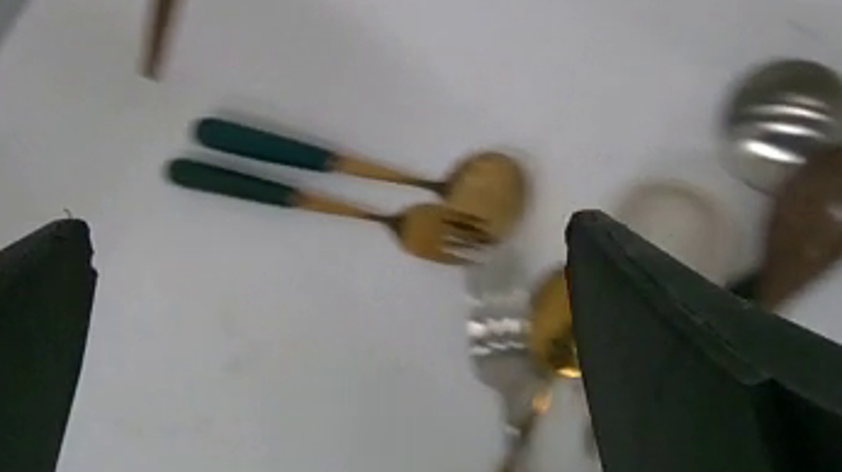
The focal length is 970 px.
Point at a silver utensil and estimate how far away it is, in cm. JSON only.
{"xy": [787, 110], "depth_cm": 33.7}
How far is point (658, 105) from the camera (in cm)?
38.3
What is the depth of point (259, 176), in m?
0.476
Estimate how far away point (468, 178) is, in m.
0.411
